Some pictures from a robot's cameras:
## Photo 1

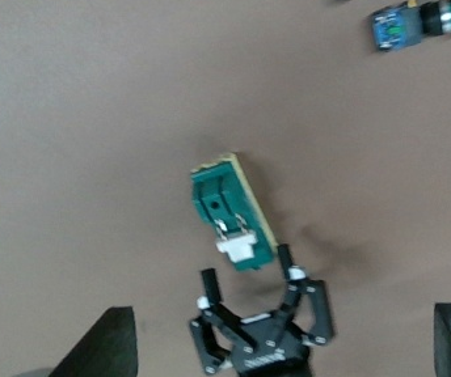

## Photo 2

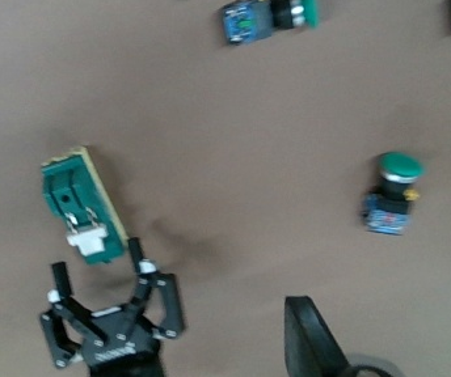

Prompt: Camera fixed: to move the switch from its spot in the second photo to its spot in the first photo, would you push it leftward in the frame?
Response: no

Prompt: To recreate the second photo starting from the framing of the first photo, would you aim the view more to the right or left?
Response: right

